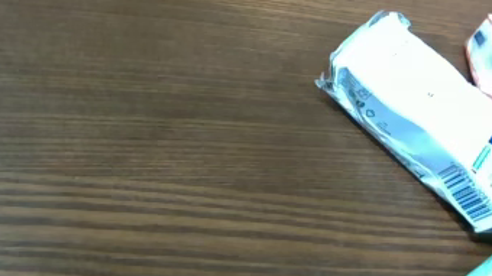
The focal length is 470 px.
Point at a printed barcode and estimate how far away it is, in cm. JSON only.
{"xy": [472, 201], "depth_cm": 23.1}
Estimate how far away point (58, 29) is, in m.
0.247
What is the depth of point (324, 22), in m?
0.295
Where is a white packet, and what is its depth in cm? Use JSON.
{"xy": [466, 145], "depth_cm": 23.6}
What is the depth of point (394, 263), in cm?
22.4
